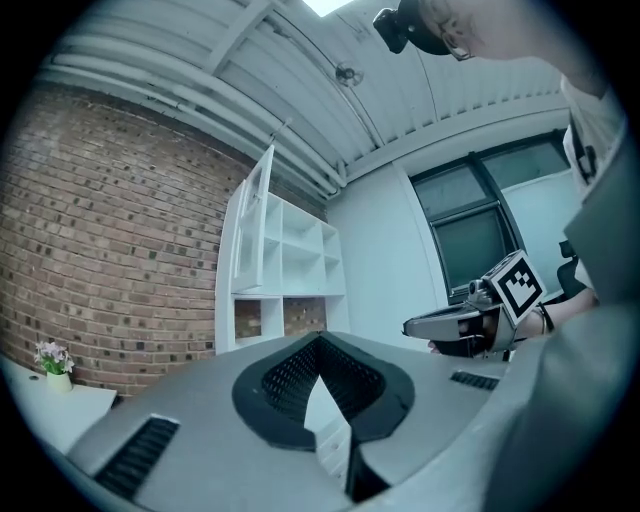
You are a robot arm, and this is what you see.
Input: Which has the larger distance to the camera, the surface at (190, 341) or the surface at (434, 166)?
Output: Farther: the surface at (434, 166)
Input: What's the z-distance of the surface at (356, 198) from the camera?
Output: It's roughly 1.79 m from the lens.
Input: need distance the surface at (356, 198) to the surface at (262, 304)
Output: About 1.59 m apart.
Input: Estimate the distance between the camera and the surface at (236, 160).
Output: I'd say 1.10 m.
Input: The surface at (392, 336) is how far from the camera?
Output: Maybe 1.22 m.
